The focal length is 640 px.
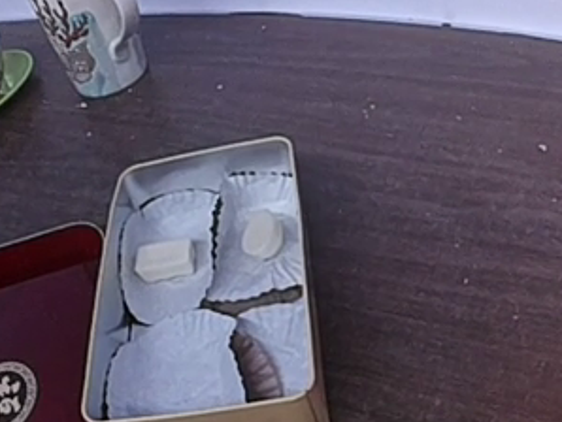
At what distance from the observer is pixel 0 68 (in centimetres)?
61.3

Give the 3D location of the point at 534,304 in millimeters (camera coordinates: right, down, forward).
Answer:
(143, 51, 338)

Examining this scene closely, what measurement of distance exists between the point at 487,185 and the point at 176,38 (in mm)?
384

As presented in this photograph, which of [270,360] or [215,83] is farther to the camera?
[215,83]

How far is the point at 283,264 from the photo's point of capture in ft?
1.242

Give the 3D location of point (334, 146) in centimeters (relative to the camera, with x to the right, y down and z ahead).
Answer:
(3.9, -4.8, 47.1)

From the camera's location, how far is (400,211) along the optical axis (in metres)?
0.409

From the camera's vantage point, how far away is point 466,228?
0.388 meters

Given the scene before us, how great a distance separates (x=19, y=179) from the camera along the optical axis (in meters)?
0.526

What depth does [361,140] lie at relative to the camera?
18.52 inches

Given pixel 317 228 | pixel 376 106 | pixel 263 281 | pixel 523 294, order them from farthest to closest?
pixel 376 106 → pixel 317 228 → pixel 263 281 → pixel 523 294

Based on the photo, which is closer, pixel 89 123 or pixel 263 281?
pixel 263 281

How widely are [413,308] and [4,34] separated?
2.271ft

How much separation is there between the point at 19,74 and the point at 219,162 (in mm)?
349

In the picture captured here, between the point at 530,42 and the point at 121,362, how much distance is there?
437 mm

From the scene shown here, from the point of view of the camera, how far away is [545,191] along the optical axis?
1.309 ft

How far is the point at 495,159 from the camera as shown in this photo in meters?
0.430

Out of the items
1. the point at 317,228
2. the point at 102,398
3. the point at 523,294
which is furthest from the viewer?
the point at 317,228

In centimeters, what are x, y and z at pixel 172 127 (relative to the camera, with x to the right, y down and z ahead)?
(-9.1, -7.1, 53.0)

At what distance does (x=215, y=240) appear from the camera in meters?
0.400

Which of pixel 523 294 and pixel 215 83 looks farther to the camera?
pixel 215 83

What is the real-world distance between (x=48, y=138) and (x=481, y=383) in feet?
1.436

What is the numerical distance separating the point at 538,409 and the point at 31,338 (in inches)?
12.19
